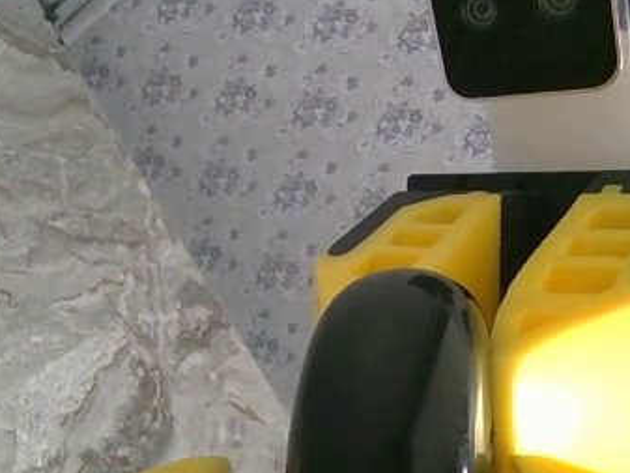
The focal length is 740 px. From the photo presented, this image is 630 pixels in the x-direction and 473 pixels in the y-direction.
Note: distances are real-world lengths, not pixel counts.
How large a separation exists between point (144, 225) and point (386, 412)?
622 mm

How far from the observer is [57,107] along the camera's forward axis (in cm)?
65.5

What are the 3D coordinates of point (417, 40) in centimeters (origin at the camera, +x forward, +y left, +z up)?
(67.7, -9.6, 18.3)

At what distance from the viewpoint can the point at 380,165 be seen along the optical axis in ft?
2.319

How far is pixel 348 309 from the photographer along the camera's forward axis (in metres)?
0.083

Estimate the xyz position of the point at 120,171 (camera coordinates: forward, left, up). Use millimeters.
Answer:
(688, 180, 61)

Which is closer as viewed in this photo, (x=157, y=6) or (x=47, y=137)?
(x=47, y=137)

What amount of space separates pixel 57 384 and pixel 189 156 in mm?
341

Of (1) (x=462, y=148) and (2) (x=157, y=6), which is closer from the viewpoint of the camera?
(1) (x=462, y=148)

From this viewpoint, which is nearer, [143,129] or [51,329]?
[51,329]

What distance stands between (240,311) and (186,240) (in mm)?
96

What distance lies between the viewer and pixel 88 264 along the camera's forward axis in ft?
1.910

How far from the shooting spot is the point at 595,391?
9.1 centimetres

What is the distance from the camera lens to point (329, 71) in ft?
2.334

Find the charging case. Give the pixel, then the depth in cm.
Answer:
(382, 462), 7.1 cm

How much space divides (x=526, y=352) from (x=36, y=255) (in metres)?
0.509

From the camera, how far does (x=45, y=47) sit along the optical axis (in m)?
0.689

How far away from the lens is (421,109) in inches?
26.96
